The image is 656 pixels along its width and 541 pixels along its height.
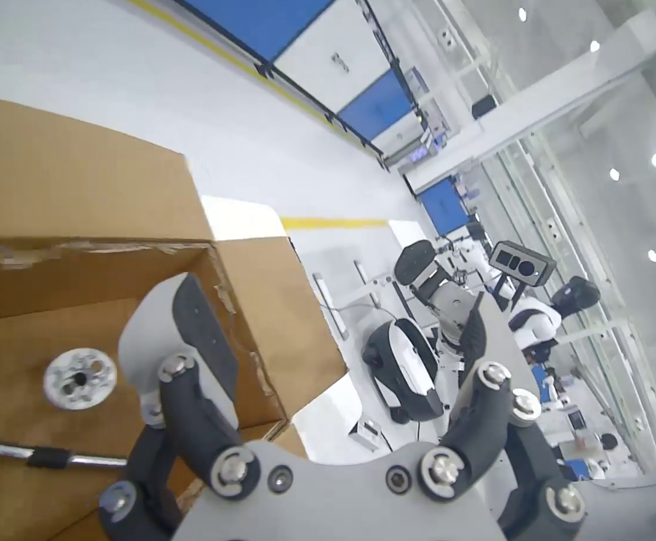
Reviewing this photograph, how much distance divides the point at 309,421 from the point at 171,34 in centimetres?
239.1

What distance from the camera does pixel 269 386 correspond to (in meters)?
0.319

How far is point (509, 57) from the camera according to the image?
15.125 feet

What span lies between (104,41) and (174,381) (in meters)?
1.992

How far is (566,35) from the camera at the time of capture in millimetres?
3598

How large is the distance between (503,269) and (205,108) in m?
2.022

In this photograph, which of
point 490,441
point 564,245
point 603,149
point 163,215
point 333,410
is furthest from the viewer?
point 564,245

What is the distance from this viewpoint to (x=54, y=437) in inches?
10.50

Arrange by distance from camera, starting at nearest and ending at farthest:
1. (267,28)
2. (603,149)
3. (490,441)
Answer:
(490,441) → (267,28) → (603,149)

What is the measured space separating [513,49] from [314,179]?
4.778 meters

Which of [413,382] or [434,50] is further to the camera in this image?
[434,50]

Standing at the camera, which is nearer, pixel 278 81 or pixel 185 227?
pixel 185 227

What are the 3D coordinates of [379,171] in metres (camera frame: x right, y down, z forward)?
(0.856, -1.647, 4.673)

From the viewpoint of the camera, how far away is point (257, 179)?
193.8 cm

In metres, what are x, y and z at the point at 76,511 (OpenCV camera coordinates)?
(-0.249, 0.236, 0.252)

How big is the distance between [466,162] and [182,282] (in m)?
5.643

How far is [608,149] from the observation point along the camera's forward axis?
419.5 cm

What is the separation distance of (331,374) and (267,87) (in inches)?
116.00

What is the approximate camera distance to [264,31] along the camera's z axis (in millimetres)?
2308

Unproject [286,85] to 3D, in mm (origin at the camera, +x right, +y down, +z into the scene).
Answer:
(-444, -1975, 3026)

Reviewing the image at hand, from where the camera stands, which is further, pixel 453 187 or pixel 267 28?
pixel 453 187

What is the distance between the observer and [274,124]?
2448 millimetres

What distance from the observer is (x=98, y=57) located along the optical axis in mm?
1274
